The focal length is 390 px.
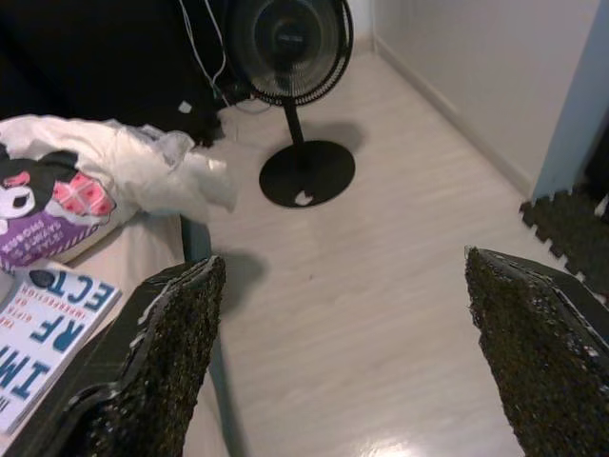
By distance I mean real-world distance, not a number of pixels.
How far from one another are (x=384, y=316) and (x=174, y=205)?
0.550 m

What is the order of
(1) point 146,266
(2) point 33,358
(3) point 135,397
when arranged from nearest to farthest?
1. (3) point 135,397
2. (2) point 33,358
3. (1) point 146,266

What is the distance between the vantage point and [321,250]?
1.103 m

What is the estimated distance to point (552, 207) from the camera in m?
1.014

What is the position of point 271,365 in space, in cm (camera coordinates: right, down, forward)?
(-7.4, 31.3, 91.6)

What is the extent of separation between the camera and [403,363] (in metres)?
0.862

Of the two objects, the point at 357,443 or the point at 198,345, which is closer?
the point at 198,345

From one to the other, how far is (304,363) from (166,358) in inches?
34.63

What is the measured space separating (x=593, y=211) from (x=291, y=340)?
836mm

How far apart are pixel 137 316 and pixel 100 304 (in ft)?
1.899

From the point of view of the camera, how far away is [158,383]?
2.65 inches

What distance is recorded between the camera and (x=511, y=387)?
0.083m

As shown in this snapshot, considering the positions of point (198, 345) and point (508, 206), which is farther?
point (508, 206)

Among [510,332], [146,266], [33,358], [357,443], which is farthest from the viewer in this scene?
[357,443]

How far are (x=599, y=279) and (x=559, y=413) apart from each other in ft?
3.354

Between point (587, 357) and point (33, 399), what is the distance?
0.614 meters

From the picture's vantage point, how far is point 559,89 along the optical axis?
0.827 metres

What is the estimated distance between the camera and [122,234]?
0.684m

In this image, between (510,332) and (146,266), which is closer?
(510,332)

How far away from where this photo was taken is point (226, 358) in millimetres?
948

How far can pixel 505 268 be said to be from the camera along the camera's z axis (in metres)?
0.087

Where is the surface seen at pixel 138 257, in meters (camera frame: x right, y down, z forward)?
(-0.288, 0.044, 0.679)

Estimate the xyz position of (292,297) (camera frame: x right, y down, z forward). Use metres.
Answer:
(-0.027, 0.171, 1.020)
